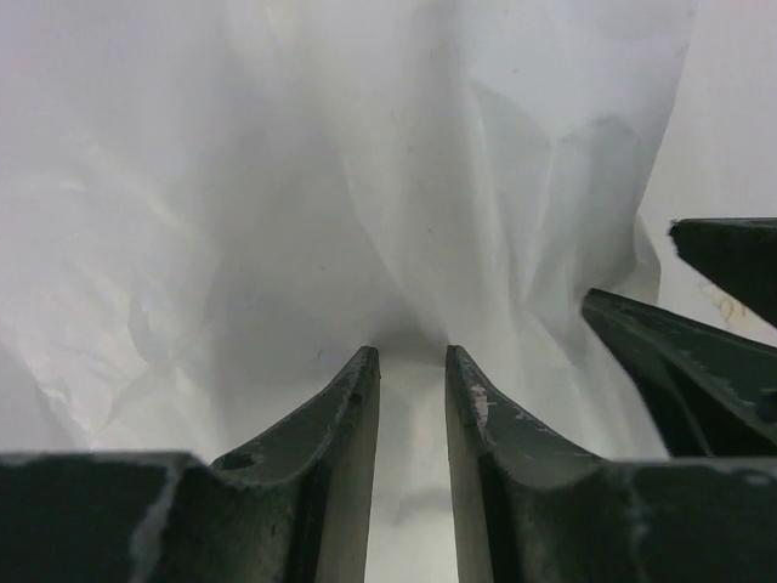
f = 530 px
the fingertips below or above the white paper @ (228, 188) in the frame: Below.
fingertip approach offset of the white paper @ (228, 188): 0.03 meters.
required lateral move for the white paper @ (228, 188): Left.
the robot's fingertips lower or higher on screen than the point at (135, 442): Higher.
